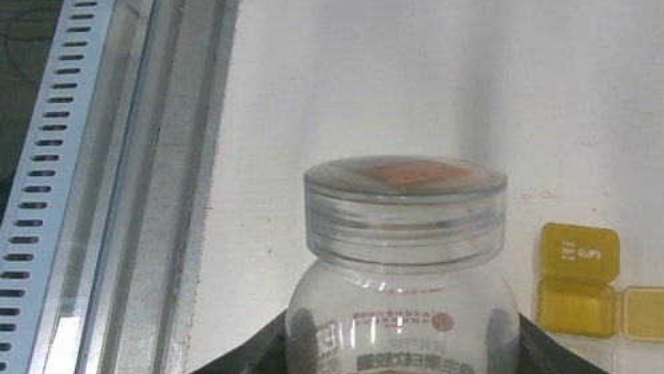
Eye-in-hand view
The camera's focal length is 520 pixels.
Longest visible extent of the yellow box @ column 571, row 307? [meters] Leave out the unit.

0.04

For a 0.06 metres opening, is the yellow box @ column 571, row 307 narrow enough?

yep

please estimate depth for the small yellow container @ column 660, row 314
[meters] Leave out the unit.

0.26

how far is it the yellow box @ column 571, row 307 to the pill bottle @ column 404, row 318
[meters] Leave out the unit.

0.19

